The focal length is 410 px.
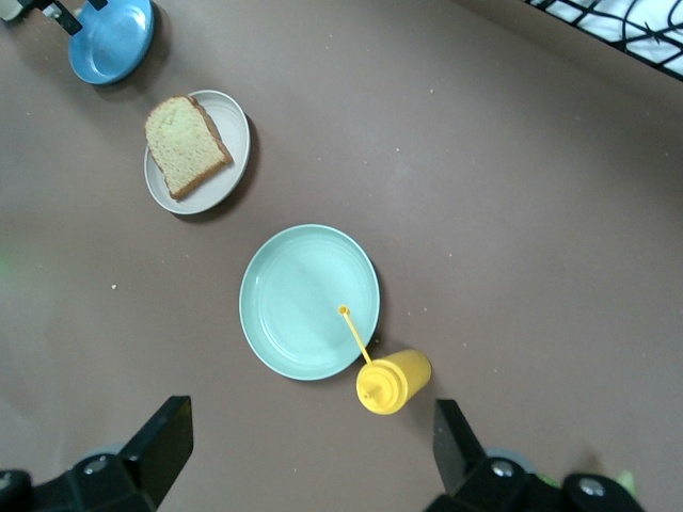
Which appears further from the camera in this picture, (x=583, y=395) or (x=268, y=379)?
(x=268, y=379)

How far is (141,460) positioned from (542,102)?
0.53 m

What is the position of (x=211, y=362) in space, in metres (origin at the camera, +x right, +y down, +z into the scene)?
(-0.192, 0.151, 0.596)

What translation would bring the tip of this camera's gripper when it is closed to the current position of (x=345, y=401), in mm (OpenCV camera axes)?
(12, 121, 354)

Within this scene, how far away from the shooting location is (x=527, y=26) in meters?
0.50

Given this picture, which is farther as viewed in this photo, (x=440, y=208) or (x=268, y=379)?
(x=268, y=379)

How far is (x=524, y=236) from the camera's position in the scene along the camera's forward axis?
1.542ft

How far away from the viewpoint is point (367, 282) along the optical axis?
519 millimetres

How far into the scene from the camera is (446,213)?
50.5cm

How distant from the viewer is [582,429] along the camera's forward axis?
42.3cm

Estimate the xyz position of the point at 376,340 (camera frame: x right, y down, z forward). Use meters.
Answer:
(0.039, 0.103, 0.514)

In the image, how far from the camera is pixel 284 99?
2.023 feet

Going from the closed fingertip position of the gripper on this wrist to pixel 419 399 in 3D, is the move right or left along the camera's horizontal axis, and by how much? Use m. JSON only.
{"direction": "right", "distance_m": 0.100}

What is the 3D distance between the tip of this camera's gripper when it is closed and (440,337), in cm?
34.8

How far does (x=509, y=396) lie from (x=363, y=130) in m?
0.38

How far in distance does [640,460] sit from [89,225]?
0.85m

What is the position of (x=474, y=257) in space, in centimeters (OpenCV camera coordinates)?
(15.3, 0.0, 48.7)

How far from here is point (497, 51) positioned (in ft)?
1.68

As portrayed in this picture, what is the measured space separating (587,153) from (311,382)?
0.43 metres

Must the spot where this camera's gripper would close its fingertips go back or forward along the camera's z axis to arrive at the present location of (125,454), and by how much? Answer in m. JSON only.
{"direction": "back", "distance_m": 0.051}

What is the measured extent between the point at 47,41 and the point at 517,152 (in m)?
0.95

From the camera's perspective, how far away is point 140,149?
70.8 centimetres

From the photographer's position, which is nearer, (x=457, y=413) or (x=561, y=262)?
(x=457, y=413)

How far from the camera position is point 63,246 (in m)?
0.74

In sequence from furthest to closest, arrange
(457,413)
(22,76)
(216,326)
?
(22,76) > (216,326) > (457,413)

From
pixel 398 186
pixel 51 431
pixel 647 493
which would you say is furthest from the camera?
pixel 51 431

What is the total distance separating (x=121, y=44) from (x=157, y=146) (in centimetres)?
26.4
